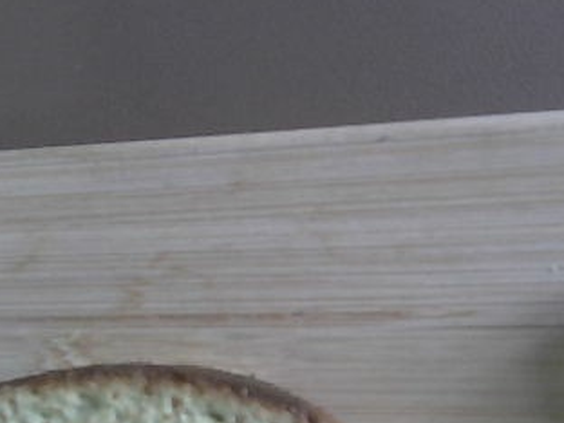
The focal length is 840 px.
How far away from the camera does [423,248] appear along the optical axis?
6.71 inches

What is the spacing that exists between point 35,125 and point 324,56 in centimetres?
7.3

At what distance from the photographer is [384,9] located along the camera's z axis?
19.4 cm

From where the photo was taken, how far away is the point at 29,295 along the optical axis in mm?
187

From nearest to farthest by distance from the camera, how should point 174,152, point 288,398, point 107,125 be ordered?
point 288,398, point 174,152, point 107,125

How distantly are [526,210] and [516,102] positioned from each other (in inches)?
1.16

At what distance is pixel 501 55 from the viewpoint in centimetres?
18.7

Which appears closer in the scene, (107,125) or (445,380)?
(445,380)

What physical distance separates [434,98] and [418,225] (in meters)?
0.033

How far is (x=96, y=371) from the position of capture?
165mm

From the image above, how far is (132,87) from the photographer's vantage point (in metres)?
0.205

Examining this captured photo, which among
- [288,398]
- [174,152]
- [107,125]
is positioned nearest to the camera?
[288,398]

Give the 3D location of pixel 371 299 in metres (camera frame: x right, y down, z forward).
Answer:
(0.018, 0.018, 0.171)

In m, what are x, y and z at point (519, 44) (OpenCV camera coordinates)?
(0.052, -0.036, 0.186)

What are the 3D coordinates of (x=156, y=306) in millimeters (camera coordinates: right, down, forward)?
(-27, 21, 180)

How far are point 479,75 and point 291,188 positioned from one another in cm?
4.9

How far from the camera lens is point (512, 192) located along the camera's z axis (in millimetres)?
168

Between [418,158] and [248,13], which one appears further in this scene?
[248,13]

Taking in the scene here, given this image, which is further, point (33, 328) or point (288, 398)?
point (33, 328)

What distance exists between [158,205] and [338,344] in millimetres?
50

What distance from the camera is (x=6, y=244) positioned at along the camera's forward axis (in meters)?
0.190

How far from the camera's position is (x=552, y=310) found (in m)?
0.163

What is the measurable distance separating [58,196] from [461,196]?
89 mm
